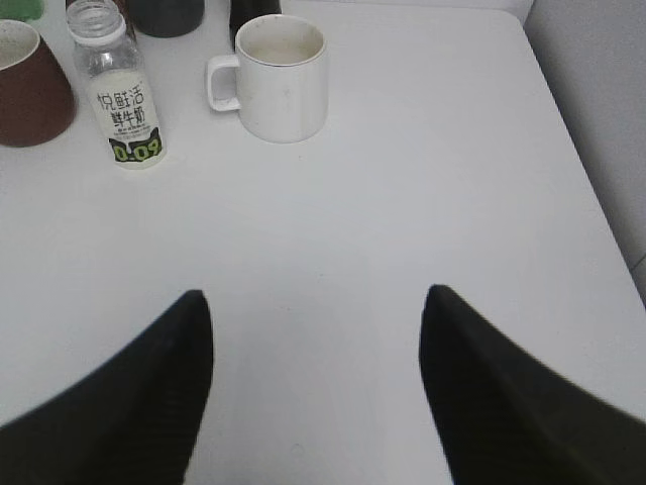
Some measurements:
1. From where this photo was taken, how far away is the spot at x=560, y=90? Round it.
The camera sees the spot at x=560, y=90 at a depth of 0.58 m.
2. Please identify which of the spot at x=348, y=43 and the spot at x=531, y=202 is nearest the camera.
Of the two, the spot at x=348, y=43 and the spot at x=531, y=202, the one nearest the camera is the spot at x=531, y=202.
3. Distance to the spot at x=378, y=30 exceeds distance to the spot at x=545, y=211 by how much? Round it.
In this image, the spot at x=378, y=30 is behind the spot at x=545, y=211 by roughly 0.16 m.
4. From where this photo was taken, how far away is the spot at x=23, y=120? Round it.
The camera's distance to the spot at x=23, y=120 comes out to 0.43 m.
